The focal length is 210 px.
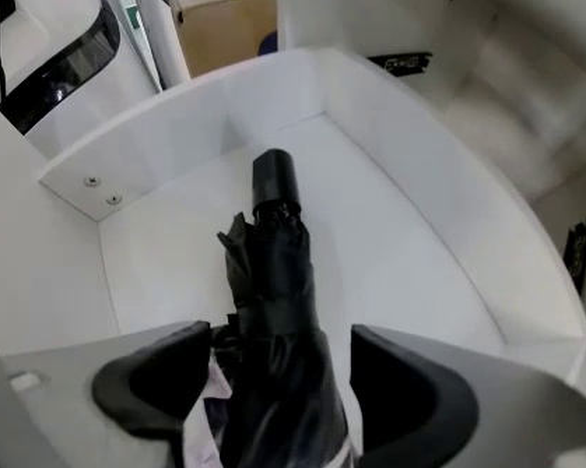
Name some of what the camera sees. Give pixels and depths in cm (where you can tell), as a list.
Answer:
- open drawer [431, 240]: 19.0 cm
- folded black umbrella [279, 324]

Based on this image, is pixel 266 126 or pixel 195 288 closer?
pixel 195 288

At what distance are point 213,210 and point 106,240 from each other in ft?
0.38

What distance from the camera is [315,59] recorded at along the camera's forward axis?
169mm

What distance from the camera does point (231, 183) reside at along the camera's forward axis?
19.2cm

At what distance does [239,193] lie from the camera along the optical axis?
188mm

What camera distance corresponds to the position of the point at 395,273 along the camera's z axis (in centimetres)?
17.9

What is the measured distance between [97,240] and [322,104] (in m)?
0.28

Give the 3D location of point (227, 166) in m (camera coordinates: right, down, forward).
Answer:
(-0.066, -0.067, 0.198)

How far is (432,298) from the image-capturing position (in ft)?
0.56

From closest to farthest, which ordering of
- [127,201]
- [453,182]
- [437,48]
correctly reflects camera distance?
[453,182] < [127,201] < [437,48]

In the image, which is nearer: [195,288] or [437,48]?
[195,288]

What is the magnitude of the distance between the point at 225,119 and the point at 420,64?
1.060ft

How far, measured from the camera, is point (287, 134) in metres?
0.22

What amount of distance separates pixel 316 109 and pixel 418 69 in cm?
21.8

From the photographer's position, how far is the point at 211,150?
0.624 ft

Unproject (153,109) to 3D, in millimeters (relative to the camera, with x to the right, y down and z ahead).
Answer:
(-110, -98, 130)

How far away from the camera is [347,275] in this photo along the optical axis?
0.17 m
